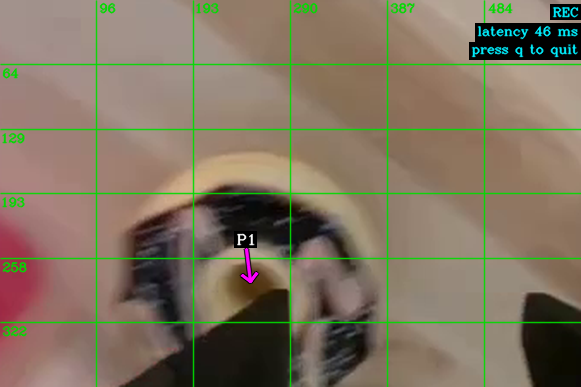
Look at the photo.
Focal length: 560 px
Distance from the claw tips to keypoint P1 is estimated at 7.2cm.
